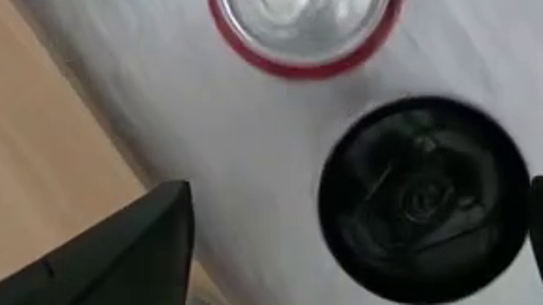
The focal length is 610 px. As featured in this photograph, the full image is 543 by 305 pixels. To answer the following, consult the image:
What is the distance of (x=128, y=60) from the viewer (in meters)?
0.316

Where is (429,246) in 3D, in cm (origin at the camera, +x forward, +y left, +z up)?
(15.4, -4.0, -2.4)

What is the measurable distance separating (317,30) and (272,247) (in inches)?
6.56

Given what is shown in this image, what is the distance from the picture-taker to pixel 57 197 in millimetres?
282

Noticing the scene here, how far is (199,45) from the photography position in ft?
1.022

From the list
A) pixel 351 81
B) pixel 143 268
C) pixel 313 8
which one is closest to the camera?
pixel 143 268

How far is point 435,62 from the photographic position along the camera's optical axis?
301mm

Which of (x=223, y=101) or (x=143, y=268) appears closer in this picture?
(x=143, y=268)

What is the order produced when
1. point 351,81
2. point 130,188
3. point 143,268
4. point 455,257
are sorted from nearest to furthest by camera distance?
1. point 143,268
2. point 455,257
3. point 130,188
4. point 351,81

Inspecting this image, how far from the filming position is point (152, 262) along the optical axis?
8.3cm

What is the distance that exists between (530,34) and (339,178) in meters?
0.191

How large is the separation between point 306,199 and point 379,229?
0.538ft

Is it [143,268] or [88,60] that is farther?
[88,60]

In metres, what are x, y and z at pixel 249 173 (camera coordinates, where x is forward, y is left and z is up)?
(0.319, 0.011, -0.010)

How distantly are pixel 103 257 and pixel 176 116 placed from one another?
0.805 ft

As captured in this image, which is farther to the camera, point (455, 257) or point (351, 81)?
point (351, 81)

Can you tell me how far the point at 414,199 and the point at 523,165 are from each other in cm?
2.9

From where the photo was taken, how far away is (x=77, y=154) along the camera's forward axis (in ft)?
0.911

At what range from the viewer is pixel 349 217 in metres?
0.155

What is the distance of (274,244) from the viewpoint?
0.323 metres

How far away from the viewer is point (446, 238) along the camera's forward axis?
153 mm

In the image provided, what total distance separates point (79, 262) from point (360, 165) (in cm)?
9.2

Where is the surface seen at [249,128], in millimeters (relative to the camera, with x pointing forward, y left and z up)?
(315, 11, 13)
